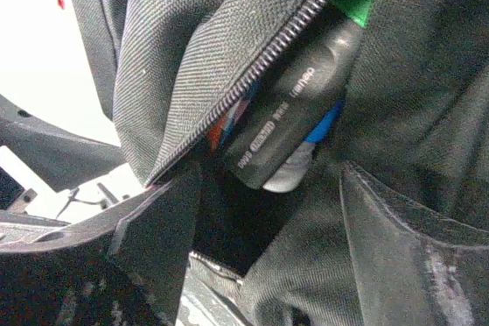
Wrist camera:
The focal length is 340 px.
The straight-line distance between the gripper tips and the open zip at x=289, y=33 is 7.1 centimeters.
